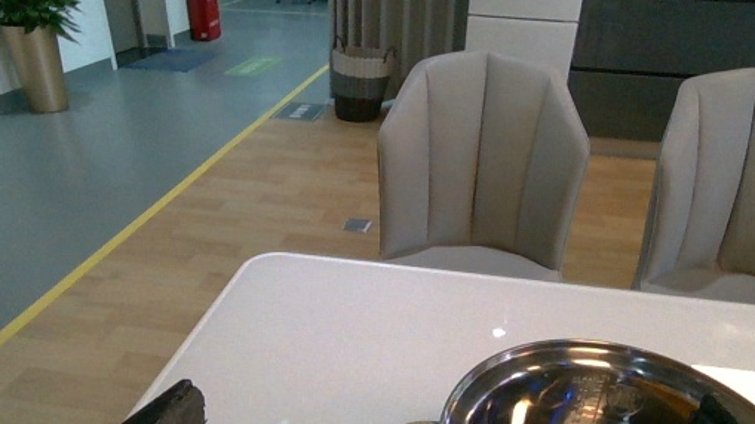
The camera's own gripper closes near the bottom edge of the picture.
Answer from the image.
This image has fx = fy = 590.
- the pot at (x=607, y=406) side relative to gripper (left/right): right
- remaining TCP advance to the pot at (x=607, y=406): 27 centimeters
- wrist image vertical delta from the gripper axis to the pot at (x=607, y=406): down by 25 centimeters
